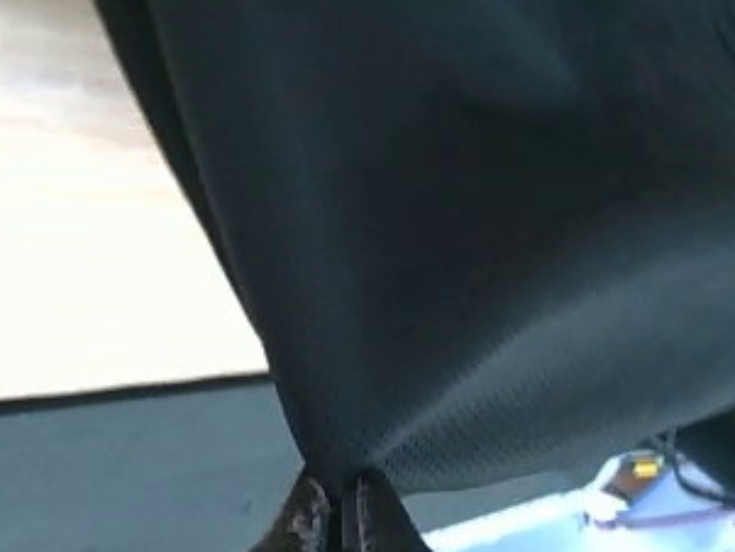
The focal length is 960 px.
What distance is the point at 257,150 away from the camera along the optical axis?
0.615 ft

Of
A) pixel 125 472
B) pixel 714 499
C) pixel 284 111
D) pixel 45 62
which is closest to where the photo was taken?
pixel 284 111

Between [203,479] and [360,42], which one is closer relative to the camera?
[360,42]

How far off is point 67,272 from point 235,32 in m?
0.09

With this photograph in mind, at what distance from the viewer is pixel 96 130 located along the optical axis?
229mm

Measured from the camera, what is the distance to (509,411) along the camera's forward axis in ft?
0.59

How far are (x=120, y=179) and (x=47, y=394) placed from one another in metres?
0.07

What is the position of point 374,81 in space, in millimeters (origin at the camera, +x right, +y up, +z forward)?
(2, 41, 209)

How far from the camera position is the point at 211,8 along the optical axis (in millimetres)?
188

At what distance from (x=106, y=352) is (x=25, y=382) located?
0.02 m

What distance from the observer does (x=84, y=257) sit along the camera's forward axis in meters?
0.25

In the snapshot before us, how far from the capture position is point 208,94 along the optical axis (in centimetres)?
18.8

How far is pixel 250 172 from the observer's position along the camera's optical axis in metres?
0.19

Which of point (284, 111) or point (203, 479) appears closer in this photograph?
point (284, 111)

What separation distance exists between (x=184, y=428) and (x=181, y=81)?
5.63 inches

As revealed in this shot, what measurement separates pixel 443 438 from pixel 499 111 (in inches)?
3.78

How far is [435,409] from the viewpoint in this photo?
0.16 metres

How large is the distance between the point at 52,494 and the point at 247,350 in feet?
0.24

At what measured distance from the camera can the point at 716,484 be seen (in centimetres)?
50.9

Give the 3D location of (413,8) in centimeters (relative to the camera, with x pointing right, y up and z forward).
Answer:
(1.1, 6.0, 22.4)

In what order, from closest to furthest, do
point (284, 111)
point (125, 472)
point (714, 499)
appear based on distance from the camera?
point (284, 111)
point (125, 472)
point (714, 499)

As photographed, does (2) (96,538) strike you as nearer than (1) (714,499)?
Yes

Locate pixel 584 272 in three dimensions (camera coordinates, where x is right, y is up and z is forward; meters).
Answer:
(0.046, 0.001, 0.202)
